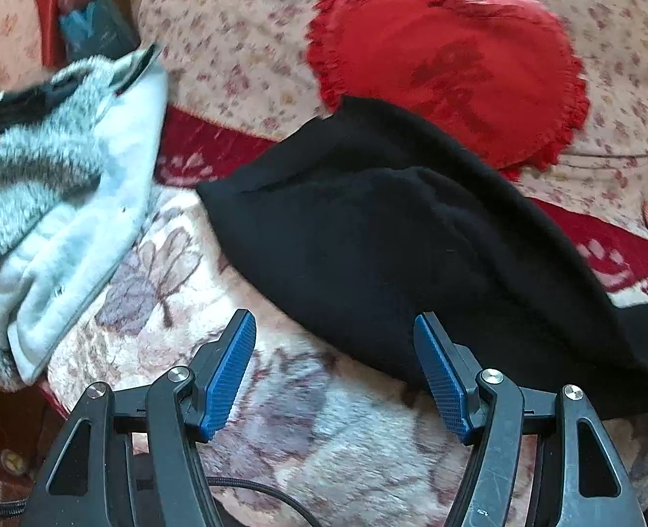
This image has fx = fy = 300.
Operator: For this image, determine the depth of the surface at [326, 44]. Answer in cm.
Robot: Its depth is about 34.1 cm.
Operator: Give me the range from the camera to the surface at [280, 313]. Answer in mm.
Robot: It's roughly 222 mm from the lens.
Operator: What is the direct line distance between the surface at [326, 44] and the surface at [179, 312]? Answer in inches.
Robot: Around 15.2 in, point to point.
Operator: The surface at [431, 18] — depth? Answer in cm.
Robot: I'd estimate 26.2 cm.
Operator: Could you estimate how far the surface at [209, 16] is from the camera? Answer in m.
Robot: Estimated at 0.439 m.
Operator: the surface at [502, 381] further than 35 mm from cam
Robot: Yes
